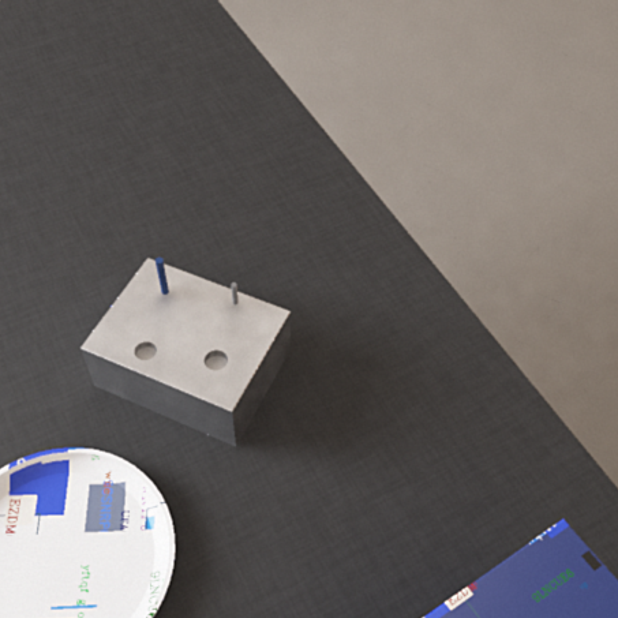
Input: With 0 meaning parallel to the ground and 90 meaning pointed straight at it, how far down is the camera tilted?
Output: 53°
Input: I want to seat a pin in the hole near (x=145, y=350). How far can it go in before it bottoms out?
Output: 0.6cm
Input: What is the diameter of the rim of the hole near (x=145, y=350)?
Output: 1.6cm
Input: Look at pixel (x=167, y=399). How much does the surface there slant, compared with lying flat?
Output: 90°
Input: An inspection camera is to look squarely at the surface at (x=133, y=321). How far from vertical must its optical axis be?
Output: 0°
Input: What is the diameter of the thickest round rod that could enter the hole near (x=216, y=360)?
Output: 1.7cm
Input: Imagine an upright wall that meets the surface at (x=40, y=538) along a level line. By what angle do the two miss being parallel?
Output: 90°
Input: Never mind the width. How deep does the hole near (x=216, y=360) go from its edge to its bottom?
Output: 0.7cm
